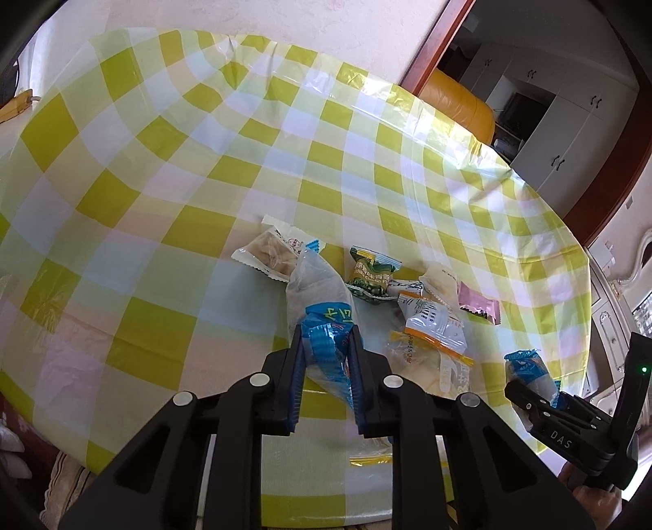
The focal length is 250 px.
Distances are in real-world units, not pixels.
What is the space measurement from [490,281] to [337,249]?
0.276 meters

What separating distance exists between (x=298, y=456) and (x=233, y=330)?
3.75 inches

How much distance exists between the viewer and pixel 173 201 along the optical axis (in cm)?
21.0

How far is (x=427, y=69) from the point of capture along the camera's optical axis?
1.576ft

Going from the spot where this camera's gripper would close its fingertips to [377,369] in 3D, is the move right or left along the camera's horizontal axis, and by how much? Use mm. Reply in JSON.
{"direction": "right", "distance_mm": 19}

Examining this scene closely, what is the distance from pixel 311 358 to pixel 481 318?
273mm

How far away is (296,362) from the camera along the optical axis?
0.090 meters

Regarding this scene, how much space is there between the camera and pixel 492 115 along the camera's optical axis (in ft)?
3.533

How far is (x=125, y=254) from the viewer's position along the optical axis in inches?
6.20

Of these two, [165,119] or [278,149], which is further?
[278,149]

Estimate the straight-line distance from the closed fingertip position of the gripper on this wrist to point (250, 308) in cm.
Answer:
7.4

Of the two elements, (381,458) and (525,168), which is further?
(525,168)

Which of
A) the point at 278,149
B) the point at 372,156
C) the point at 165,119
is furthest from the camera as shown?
the point at 372,156

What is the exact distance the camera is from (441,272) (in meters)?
0.250

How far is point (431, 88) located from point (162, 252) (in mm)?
1394

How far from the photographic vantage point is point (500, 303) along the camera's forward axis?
0.325m

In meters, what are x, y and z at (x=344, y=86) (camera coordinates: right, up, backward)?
(0.034, 0.357, -0.390)

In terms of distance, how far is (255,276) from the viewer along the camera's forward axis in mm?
197

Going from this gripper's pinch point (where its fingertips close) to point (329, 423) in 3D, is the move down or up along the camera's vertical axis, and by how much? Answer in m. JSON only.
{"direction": "down", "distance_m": 0.067}

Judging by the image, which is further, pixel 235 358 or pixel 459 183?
pixel 459 183

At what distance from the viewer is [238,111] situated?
324 mm

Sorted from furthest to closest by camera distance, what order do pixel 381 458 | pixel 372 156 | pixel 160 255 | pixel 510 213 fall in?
1. pixel 510 213
2. pixel 372 156
3. pixel 160 255
4. pixel 381 458

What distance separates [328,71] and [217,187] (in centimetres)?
34.0

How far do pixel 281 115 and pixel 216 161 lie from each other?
0.533 feet

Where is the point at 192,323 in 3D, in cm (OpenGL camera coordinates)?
(-9.3, -3.6, -15.3)

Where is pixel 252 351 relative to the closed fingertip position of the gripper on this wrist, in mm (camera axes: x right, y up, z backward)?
(-50, -19, -28)

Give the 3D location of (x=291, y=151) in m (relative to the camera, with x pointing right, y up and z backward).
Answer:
(-0.053, 0.178, -0.342)
